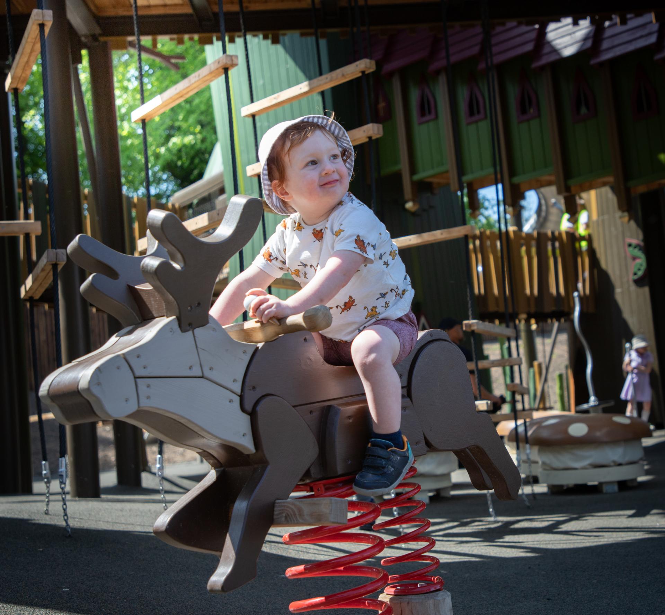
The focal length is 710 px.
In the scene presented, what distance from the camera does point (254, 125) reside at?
153 inches

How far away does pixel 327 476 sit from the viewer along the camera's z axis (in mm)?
1894

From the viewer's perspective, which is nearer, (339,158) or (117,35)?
(339,158)

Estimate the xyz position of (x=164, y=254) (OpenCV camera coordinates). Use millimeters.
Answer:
(-439, -140, 1863)

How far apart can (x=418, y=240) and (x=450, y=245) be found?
6724mm

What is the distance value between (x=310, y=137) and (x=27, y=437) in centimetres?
522

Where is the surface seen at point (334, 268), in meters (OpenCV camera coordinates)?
(0.00, -0.11, 1.93)

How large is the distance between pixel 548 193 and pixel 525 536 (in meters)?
23.0

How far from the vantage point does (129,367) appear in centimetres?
151

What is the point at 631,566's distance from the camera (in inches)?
131

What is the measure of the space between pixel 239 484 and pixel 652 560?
2.47m

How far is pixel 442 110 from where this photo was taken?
9.64 meters

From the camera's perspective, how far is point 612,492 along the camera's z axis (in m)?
6.21

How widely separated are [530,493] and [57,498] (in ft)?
13.5

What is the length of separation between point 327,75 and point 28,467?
452cm

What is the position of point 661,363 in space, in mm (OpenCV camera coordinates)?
(5335, 903, 11562)

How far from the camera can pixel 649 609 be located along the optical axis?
2.64 m

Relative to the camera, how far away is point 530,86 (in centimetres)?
957

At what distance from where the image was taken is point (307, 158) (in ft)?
6.77

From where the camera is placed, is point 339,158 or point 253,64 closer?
point 339,158

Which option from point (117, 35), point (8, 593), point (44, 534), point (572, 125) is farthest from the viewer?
point (572, 125)

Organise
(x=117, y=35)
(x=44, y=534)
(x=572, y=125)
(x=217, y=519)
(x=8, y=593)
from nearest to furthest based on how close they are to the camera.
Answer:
(x=217, y=519) → (x=8, y=593) → (x=44, y=534) → (x=117, y=35) → (x=572, y=125)

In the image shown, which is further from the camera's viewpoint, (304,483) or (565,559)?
(565,559)
